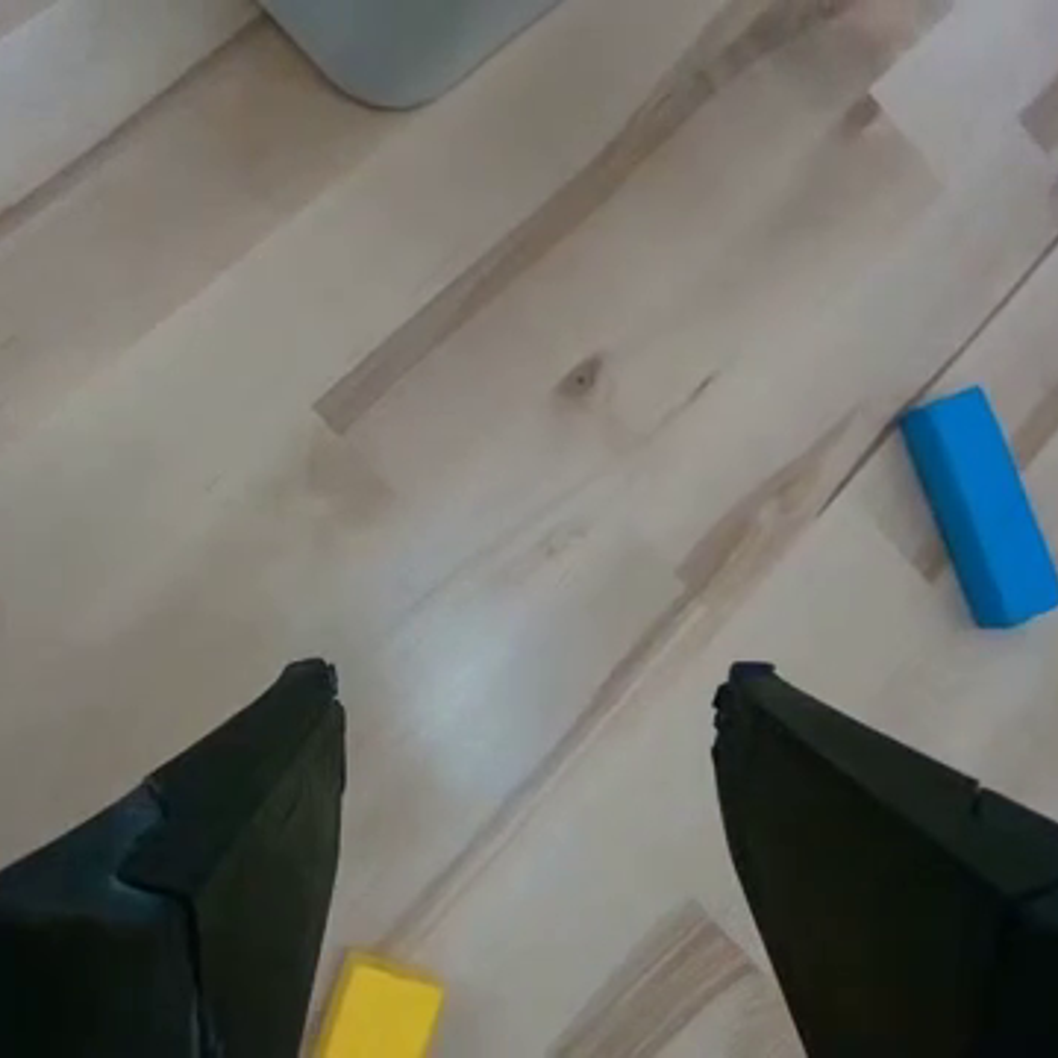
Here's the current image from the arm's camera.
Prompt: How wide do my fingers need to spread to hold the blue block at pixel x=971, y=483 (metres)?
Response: 0.027 metres.

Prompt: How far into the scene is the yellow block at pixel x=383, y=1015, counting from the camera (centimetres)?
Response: 23.8 centimetres.

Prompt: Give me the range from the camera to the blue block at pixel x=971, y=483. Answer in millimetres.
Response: 299 millimetres.

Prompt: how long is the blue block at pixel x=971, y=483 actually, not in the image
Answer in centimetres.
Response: 7.3 centimetres.

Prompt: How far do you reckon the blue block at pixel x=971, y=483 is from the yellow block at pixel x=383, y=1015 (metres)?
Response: 0.236 metres.

